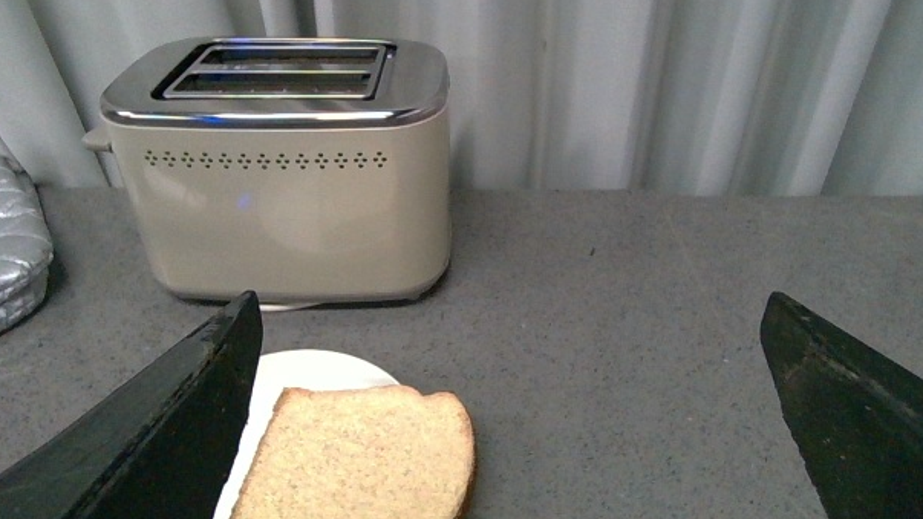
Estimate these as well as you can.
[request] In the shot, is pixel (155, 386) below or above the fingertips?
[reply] below
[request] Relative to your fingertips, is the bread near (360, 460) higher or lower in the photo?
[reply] lower
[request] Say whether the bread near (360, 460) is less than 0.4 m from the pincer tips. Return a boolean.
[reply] true
